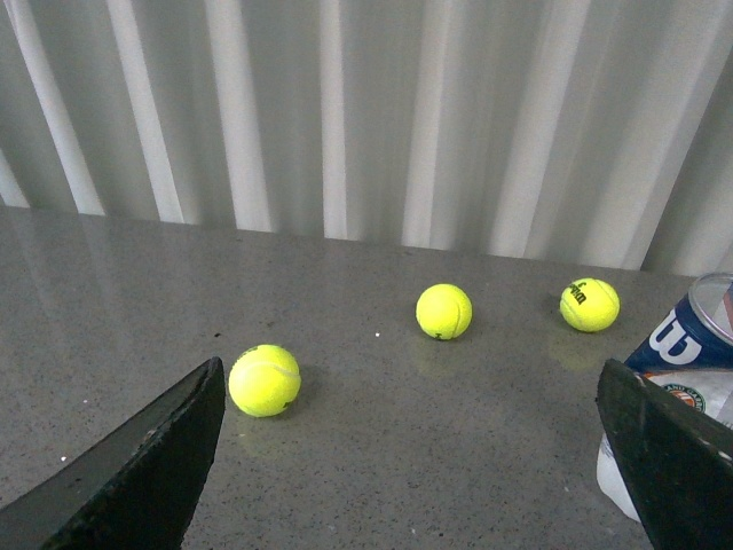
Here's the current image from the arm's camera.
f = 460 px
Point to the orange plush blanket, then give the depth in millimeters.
orange plush blanket not visible
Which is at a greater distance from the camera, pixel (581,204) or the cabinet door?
not visible
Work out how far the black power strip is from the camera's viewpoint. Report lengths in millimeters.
not in frame
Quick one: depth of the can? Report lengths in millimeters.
approx. 309 mm
